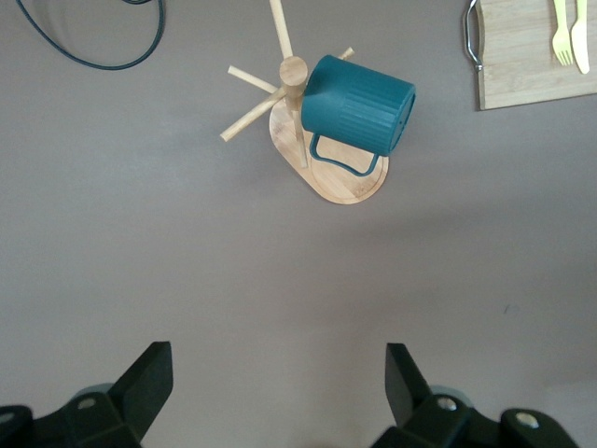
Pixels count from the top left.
Looking at the spot at 525,35 and the cup seen at 360,104, what sits nearer the lens is the cup seen at 360,104.
The actual distance between the spot at 119,78 and the cup seen at 360,104 is close to 43 cm.
The spot at 37,342 lies at roughly 66 cm from the camera.
The spot at 119,78 lies at roughly 58 cm from the camera.
The camera's distance to the spot at 536,200 comes out to 62 cm.
Looking through the camera, the spot at 114,157 is about 60 cm away.
